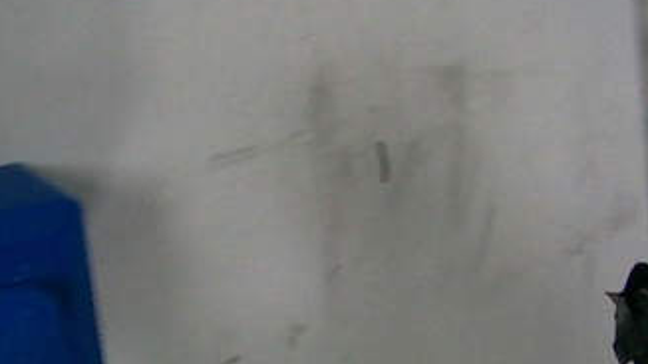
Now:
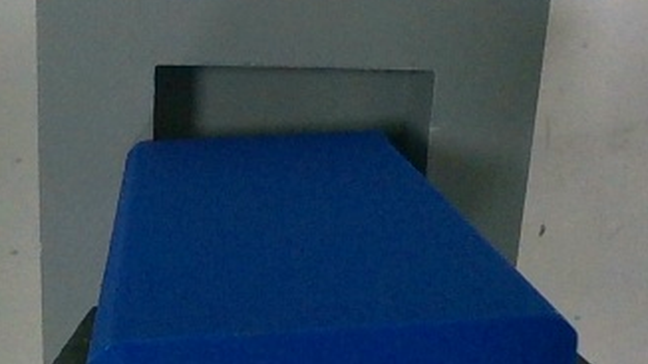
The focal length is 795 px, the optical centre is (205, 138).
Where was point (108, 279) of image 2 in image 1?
on the gripper
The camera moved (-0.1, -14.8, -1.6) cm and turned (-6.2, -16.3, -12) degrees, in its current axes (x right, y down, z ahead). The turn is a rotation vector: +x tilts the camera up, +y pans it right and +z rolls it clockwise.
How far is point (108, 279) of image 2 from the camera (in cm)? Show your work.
Match in image 1: it moves with the camera, so can't triangulate
Estimated depth ≈ 8.7 cm
